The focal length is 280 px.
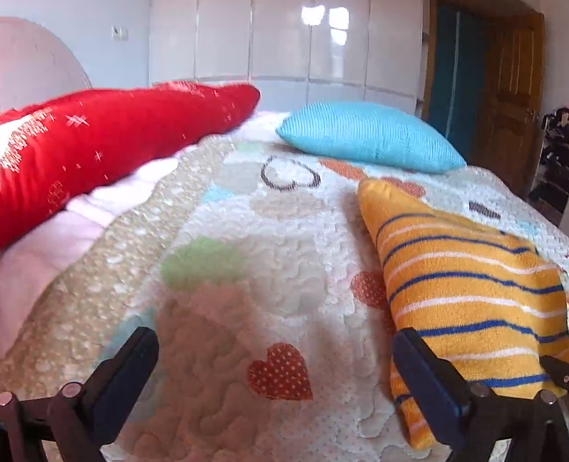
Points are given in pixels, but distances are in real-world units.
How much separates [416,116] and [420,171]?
2.323m

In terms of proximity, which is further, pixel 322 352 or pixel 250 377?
pixel 322 352

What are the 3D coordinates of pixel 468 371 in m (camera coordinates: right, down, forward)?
(0.105, 0.077, 0.118)

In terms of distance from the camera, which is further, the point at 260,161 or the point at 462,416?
the point at 260,161

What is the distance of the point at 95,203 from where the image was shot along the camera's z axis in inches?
14.60

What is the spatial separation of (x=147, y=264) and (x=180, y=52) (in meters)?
2.240

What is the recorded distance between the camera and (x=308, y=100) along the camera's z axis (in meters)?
1.932

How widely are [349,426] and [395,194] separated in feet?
0.946

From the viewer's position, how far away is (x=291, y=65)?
1807mm

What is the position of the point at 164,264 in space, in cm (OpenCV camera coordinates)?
(-11.7, 3.1, 25.5)

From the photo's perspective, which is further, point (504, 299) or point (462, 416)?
point (504, 299)

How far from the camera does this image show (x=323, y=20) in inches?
63.22

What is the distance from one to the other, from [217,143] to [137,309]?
1.755 ft

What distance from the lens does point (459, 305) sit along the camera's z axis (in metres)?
0.154

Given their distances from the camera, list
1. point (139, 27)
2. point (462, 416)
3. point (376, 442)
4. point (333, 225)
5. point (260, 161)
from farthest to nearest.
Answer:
point (139, 27)
point (260, 161)
point (333, 225)
point (376, 442)
point (462, 416)

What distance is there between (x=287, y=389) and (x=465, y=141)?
356.5 cm

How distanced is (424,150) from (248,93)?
2.675ft

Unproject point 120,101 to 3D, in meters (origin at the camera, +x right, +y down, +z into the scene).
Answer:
(-0.319, -0.261, 0.439)

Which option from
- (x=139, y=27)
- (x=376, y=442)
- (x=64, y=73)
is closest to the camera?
(x=376, y=442)

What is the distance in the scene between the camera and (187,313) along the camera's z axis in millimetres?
204

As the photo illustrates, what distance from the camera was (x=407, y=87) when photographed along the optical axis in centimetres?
180.7

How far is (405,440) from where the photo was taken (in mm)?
118

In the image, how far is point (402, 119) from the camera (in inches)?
22.02
